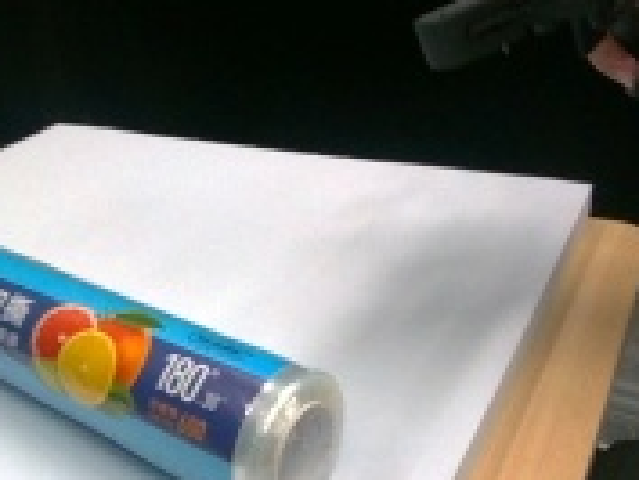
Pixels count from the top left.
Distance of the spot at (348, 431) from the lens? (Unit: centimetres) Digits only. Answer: 35.3
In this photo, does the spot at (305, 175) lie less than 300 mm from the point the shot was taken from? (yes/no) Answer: no
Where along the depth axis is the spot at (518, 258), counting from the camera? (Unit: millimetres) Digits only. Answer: 497
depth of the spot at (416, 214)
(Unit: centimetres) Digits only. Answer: 55.9
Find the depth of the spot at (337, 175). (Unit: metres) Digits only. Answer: 0.629
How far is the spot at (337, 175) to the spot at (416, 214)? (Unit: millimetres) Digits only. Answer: 94
